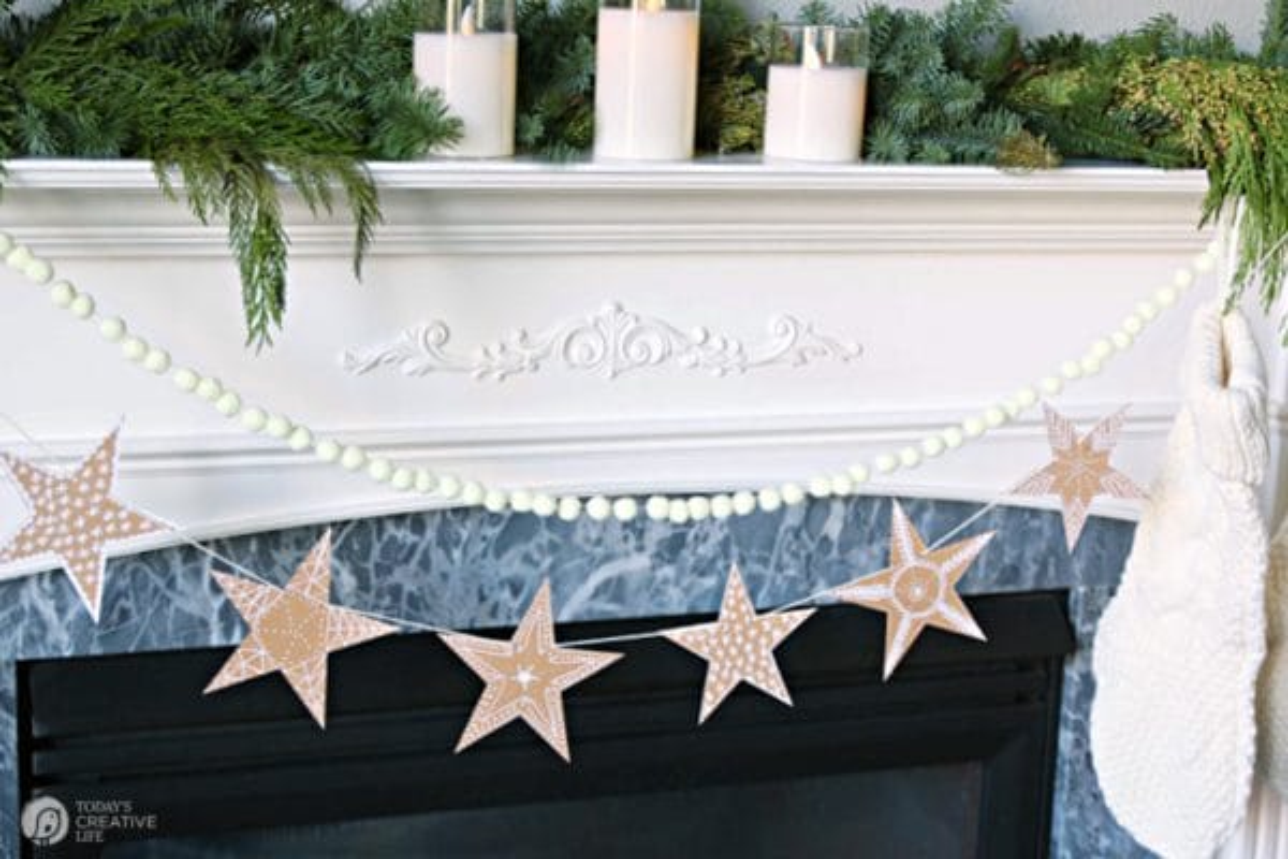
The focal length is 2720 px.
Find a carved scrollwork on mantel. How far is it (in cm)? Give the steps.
Location: (602, 348)
Edge pixels: (340, 357), (855, 344)
Apparent size = √((855 - 340)² + (357 - 344)²) = 515 px
Actual size ≈ 47.6 cm
Distance from the camera = focal length × actual size / apparent size = 2720 × 47.6 / 515 = 251.4 cm
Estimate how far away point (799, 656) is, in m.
2.714
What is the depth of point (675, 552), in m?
2.643
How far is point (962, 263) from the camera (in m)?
2.597
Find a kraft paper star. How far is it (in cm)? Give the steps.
Location: (293, 630)
Edge pixels: (207, 692), (329, 598)
Apparent size = √((329 - 207)² + (692 - 598)²) = 154 px
Actual size ≈ 14.0 cm
Distance from the camera = focal length × actual size / apparent size = 2720 × 14.0 / 154 = 247.3 cm
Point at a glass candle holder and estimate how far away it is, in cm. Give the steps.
Location: (816, 93)
Edge pixels: (808, 159), (825, 26)
Apparent size = √((825 - 808)² + (159 - 26)²) = 134 px
Actual size ≈ 12.1 cm
Distance from the camera = focal length × actual size / apparent size = 2720 × 12.1 / 134 = 245.6 cm
